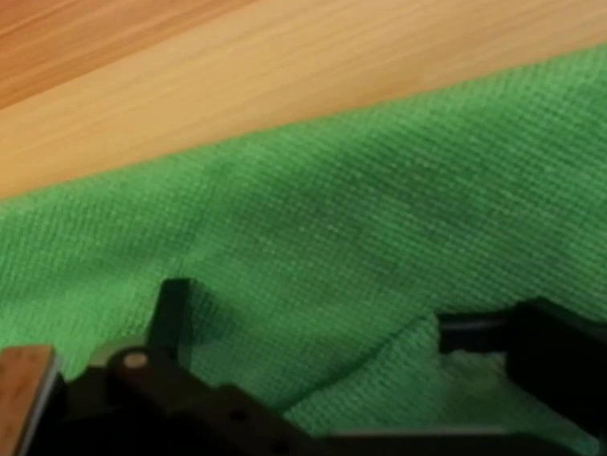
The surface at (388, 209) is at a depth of 0.153 m.
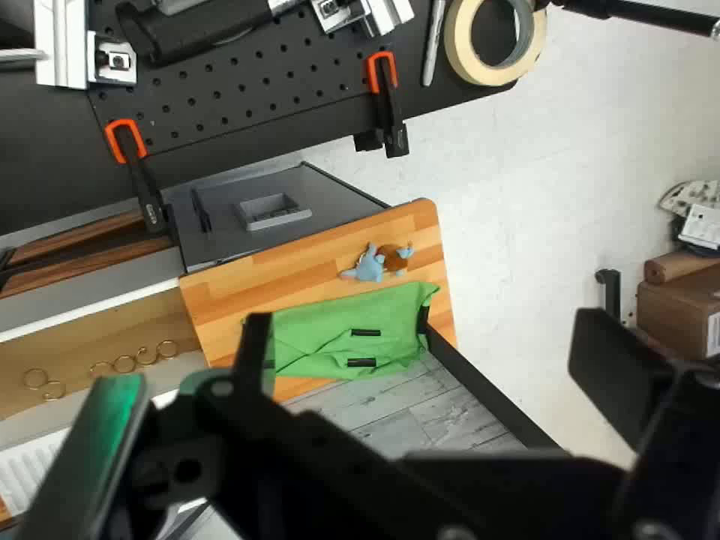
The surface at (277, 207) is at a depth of 1.019 m.
